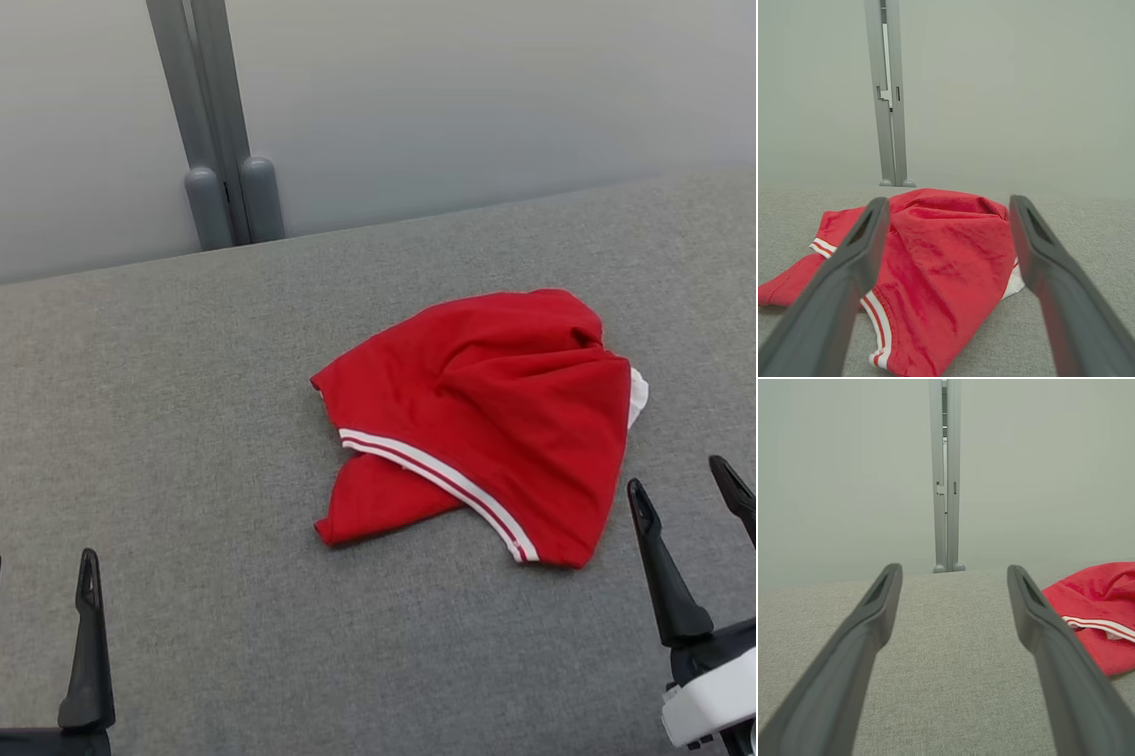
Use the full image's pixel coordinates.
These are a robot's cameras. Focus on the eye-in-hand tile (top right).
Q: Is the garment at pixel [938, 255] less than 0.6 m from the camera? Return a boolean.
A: True
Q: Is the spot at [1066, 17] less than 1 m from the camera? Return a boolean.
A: True
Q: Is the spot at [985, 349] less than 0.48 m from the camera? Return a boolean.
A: True
